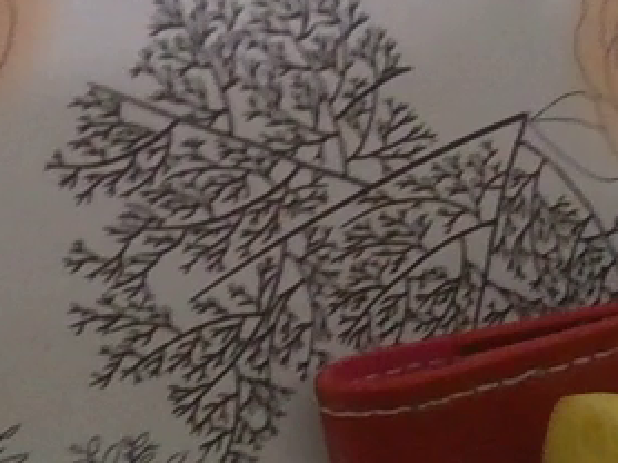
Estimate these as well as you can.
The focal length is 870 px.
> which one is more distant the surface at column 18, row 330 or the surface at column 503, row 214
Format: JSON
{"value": "surface at column 503, row 214"}
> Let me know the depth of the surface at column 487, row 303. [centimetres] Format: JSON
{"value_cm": 12.1}
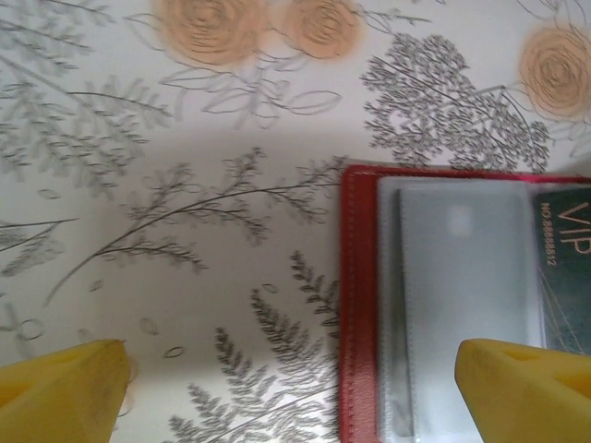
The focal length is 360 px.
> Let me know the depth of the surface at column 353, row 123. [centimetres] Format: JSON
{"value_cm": 13.7}
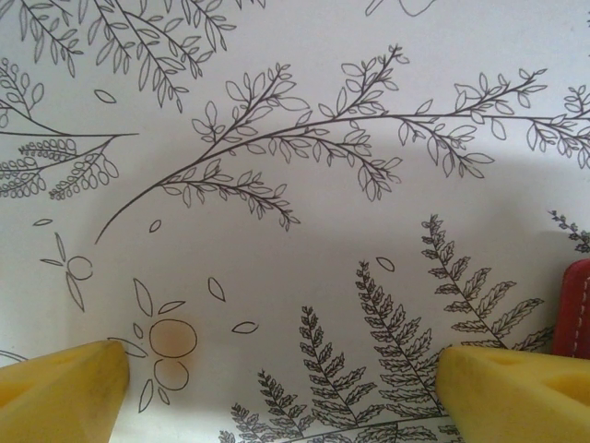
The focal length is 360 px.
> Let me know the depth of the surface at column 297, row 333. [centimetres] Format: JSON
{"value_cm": 9.1}
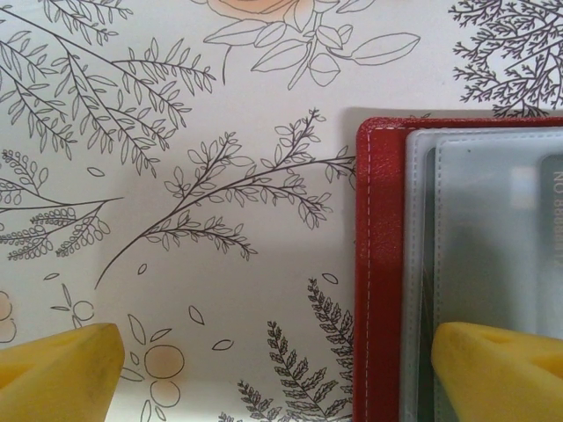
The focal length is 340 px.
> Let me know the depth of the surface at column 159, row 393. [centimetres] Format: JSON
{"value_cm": 10.7}
